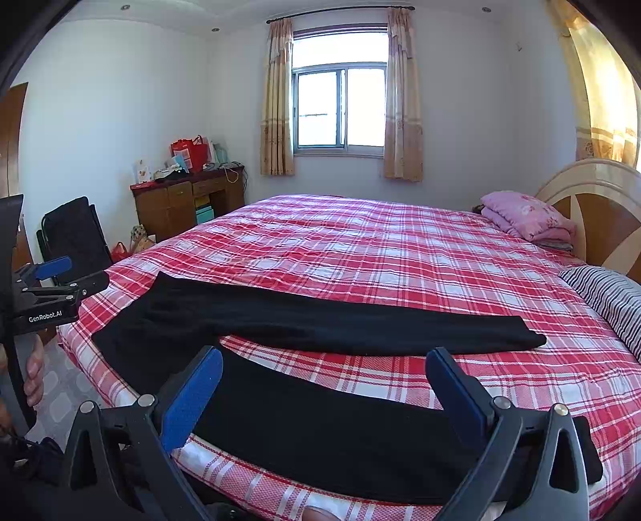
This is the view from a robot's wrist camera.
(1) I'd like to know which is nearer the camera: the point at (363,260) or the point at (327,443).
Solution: point at (327,443)
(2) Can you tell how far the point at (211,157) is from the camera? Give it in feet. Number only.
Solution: 7.8
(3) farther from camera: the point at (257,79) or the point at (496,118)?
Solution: point at (257,79)
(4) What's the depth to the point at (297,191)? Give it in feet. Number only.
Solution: 8.3
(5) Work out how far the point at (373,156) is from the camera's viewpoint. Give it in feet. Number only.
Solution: 7.1
